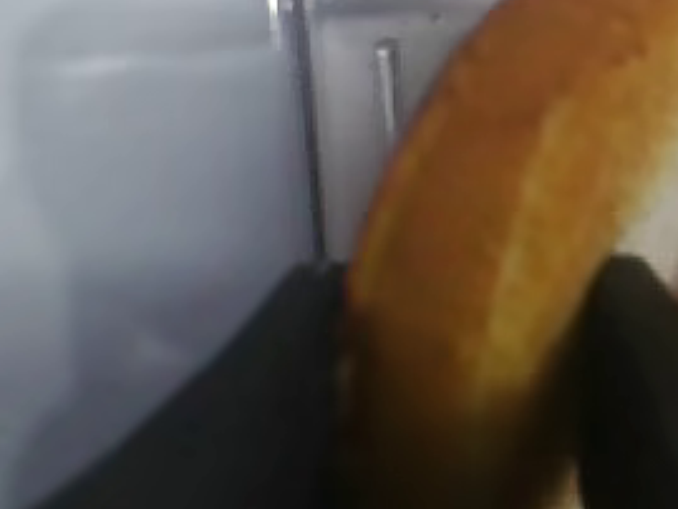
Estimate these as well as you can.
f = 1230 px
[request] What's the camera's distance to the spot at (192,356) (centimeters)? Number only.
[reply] 18.1
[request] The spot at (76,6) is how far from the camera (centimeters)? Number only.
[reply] 17.4
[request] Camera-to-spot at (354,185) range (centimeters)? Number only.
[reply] 18.0
